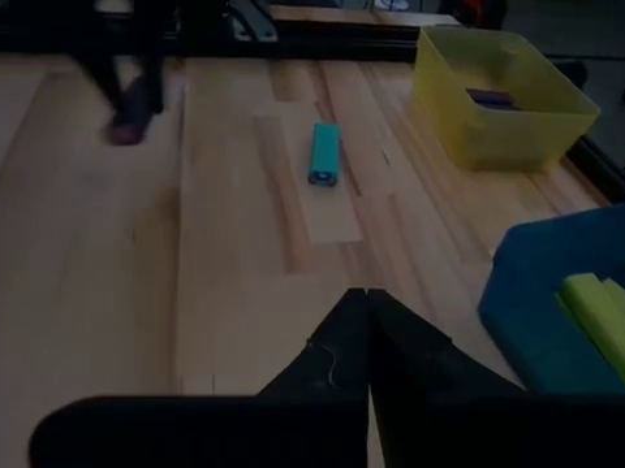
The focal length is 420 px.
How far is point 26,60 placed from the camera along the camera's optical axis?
0.462 m

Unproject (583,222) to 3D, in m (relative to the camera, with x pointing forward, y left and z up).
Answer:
(0.273, -0.180, 0.007)

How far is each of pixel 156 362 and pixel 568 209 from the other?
35.6 centimetres

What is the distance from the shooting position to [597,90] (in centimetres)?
249.8

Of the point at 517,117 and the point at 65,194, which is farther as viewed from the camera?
the point at 517,117

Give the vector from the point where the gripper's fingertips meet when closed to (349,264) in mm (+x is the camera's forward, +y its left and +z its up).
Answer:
(196, -13, -3)

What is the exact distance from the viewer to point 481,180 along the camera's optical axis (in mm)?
391

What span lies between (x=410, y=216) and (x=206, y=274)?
169 millimetres

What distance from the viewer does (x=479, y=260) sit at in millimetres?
320

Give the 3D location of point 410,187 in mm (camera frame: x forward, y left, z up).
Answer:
(373, -87, 41)

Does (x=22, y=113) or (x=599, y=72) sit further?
(x=599, y=72)

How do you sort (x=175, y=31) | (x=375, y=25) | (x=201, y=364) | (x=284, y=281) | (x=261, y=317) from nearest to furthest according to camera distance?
(x=201, y=364), (x=261, y=317), (x=284, y=281), (x=175, y=31), (x=375, y=25)

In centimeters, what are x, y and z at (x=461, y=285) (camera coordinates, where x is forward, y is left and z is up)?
(30.1, -10.7, -3.7)

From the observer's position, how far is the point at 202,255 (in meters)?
0.298

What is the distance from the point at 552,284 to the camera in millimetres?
290

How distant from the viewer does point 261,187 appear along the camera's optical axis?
35.3cm

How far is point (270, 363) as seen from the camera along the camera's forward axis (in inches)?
9.71

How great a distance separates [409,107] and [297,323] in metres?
0.311

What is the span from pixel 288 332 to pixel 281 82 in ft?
1.059

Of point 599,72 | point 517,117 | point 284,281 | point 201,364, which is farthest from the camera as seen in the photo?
point 599,72

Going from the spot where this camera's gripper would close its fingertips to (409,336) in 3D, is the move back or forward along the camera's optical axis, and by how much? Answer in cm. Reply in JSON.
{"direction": "back", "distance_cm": 3.2}

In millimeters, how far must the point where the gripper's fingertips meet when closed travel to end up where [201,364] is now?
164

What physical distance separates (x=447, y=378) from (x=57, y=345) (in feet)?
0.814

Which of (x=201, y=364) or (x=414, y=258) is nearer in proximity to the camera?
(x=201, y=364)

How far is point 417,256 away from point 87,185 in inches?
10.28

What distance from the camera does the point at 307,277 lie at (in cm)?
29.4

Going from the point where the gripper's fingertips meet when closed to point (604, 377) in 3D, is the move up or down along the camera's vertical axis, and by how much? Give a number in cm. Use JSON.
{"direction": "down", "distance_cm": 5.1}
